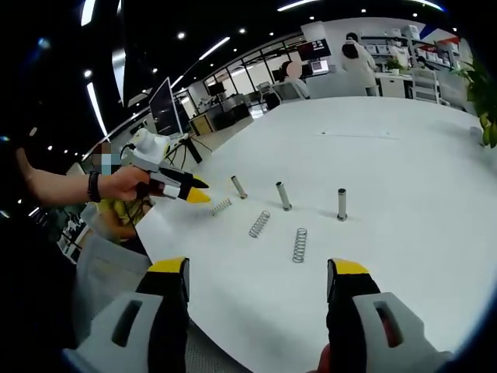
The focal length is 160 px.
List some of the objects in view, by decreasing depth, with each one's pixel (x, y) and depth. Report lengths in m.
white chair: [264, 88], 4.702 m
black monitor: [217, 88], 4.435 m
white chair: [340, 84], 0.876 m
black monitor: [162, 107], 0.541 m
metal spring: [227, 202], 0.385 m
metal cylindrical pin: [286, 206], 0.292 m
metal spring: [256, 228], 0.288 m
metal spring: [300, 239], 0.238 m
metal cylindrical pin: [342, 216], 0.229 m

